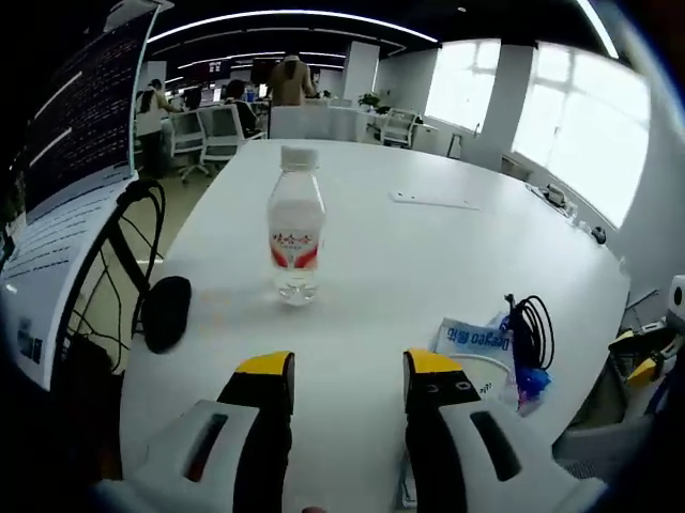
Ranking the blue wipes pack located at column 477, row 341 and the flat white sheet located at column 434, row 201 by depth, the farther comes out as the flat white sheet.
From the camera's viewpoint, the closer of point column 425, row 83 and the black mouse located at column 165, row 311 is the black mouse located at column 165, row 311.
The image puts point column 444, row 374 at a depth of 7.3 centimetres.
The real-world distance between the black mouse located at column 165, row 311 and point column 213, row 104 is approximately 317.0 centimetres.
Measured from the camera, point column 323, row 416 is 16.2 centimetres away.
